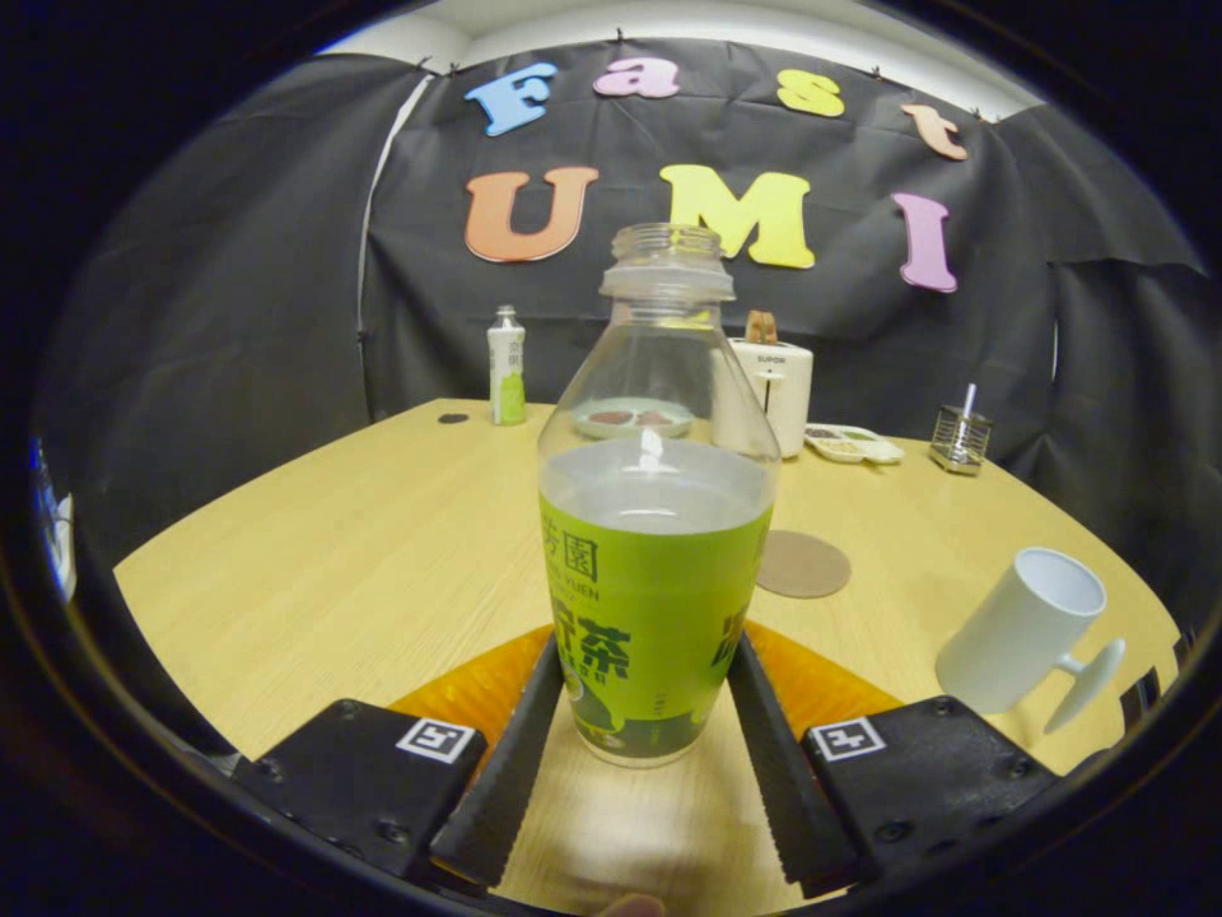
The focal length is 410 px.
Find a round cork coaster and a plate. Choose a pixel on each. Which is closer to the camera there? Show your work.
Round cork coaster: at (806, 568), depth ≈ 27.9 cm
Plate: at (607, 418), depth ≈ 8.6 cm
Depths: 8.6 < 27.9
Answer: plate
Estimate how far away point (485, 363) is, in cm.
78.2
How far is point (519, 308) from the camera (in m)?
0.74
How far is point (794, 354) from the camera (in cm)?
45.6
